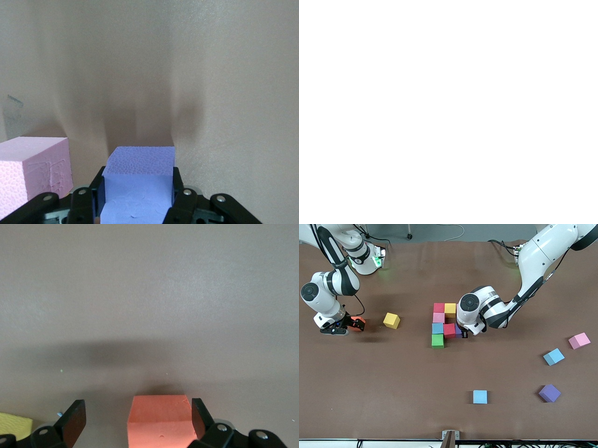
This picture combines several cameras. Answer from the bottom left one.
**Question:** The spot at (83, 347) and the orange block at (159, 421): which is further from the camera?
**Answer:** The spot at (83, 347)

**Question:** Pick the farther one: the spot at (129, 429) or the spot at (53, 284).
**Answer:** The spot at (53, 284)

**Question:** From the spot at (93, 325), how far is the spot at (39, 235)?
**Answer:** 11.6 cm

**Question:** Distance of the spot at (233, 330) from the lens?
**Answer:** 20.3 cm

**Question:** Is the separation between the spot at (93, 325) and the camera under 50 cm?
**Answer:** Yes

**Question:** Say the depth of the spot at (39, 235).
**Answer:** 19.9 cm

